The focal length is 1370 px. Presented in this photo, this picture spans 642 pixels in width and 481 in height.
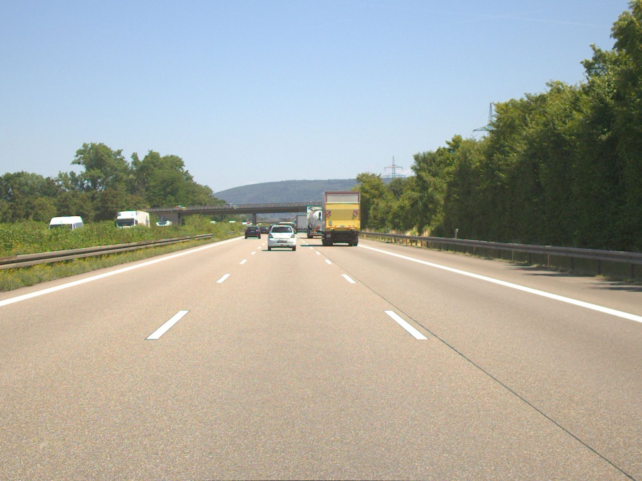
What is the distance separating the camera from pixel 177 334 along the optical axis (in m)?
19.0

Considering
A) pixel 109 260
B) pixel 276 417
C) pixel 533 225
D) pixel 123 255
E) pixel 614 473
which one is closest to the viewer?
pixel 614 473

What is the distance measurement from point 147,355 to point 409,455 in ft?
23.3

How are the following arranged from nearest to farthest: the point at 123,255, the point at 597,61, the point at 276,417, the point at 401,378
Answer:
the point at 276,417 → the point at 401,378 → the point at 123,255 → the point at 597,61

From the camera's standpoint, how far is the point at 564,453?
30.3ft

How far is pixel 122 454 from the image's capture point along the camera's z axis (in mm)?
9174

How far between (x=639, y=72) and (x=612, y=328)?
28716 mm

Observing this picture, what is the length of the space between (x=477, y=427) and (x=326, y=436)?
1.24 metres

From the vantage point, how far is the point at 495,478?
8341 millimetres

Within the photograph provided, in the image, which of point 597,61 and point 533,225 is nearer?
point 597,61

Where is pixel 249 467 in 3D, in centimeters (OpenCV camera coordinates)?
(-45, 142, 866)

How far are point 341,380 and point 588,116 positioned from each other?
4296 centimetres

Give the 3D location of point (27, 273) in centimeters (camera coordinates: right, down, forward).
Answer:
(-710, 81, 3316)

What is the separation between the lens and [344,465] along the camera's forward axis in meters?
8.69

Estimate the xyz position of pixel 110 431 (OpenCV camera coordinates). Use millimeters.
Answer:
(-1543, 1392, 10076)

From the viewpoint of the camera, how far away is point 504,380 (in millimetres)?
13466

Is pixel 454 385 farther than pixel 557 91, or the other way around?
pixel 557 91

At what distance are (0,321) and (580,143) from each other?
41725 mm

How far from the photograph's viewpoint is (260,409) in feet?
37.1

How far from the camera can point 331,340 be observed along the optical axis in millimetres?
18064

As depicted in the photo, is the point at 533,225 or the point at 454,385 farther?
the point at 533,225

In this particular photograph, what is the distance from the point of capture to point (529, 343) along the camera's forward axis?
701 inches

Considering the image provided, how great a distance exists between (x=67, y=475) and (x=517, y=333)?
38.4 ft
